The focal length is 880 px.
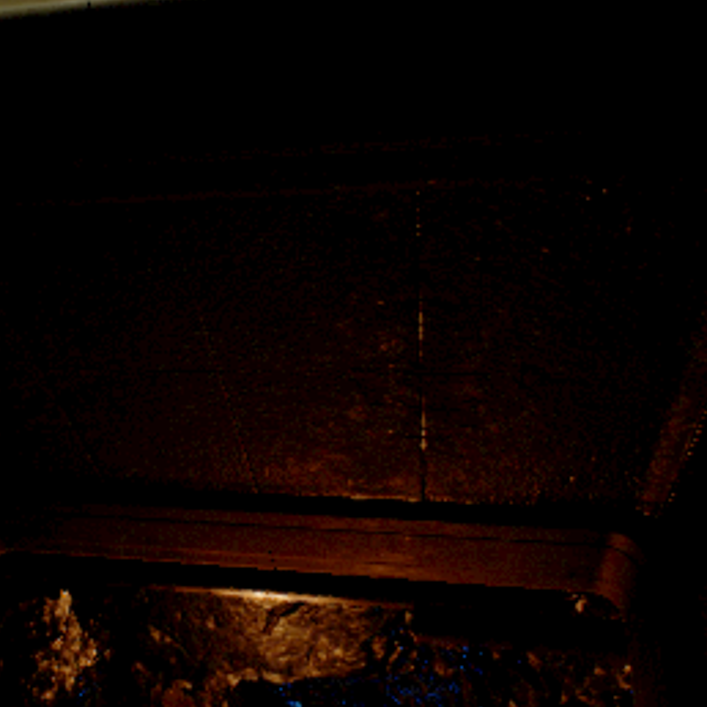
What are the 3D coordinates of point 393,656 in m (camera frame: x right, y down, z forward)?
(0.31, 3.18, 9.33)

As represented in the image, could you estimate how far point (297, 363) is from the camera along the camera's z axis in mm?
1855

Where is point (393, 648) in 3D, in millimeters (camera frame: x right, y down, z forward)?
(313, 3077, 9274)

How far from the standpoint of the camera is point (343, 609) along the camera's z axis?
8.96 metres

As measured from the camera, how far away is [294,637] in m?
9.31

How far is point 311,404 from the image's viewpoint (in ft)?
6.47

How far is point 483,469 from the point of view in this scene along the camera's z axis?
2.14 meters

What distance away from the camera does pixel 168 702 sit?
10.4 metres

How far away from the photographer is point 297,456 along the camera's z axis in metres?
2.15

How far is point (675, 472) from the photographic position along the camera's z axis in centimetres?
204

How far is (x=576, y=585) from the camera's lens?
97.1 inches
